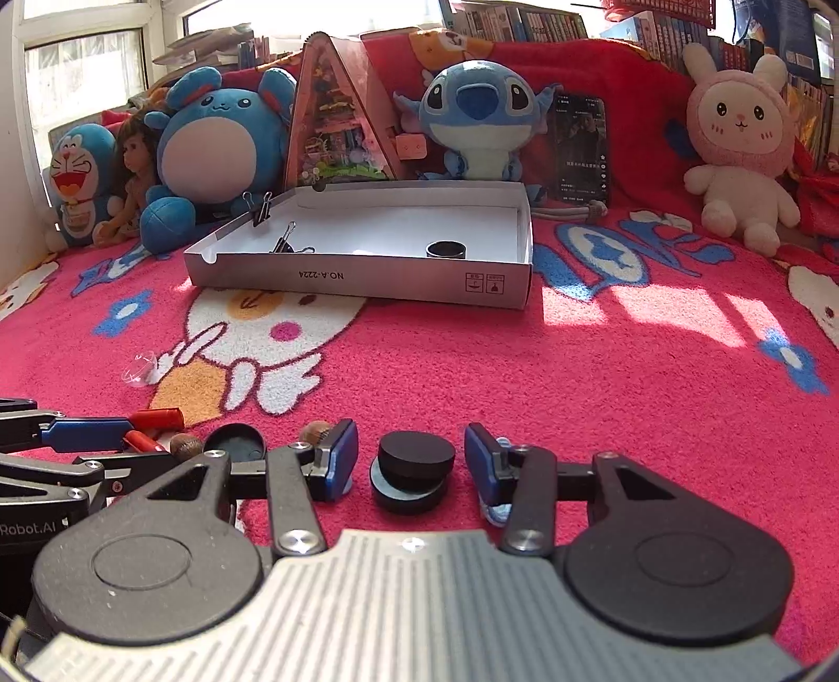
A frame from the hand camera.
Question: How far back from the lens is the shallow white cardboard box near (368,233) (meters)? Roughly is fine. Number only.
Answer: 0.39

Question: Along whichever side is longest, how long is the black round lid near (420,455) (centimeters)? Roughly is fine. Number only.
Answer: 3

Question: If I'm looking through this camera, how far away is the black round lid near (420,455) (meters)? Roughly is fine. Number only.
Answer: 0.14

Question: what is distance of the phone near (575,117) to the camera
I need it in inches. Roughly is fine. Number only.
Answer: 17

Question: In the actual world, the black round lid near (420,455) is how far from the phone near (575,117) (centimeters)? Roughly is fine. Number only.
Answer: 50

